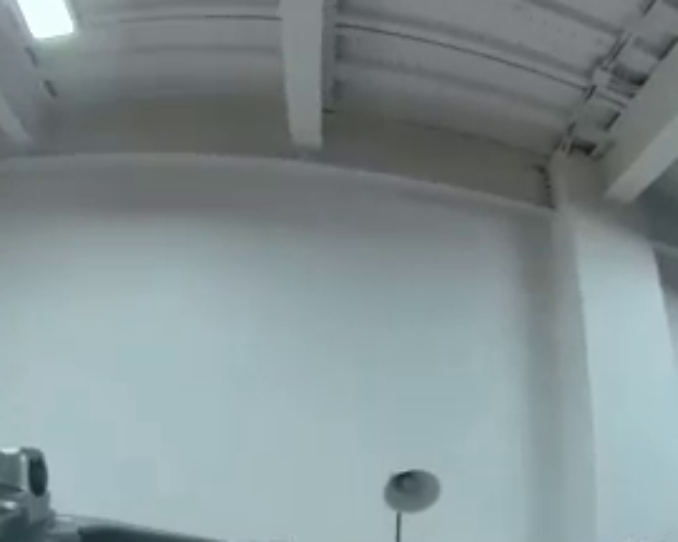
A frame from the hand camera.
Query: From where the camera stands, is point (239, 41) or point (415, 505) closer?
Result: Point (415, 505) is nearer the lens.
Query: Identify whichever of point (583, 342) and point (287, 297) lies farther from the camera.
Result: That's point (287, 297).
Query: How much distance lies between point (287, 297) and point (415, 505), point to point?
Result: approx 1.10 m
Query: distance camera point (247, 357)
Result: Around 1.59 m.
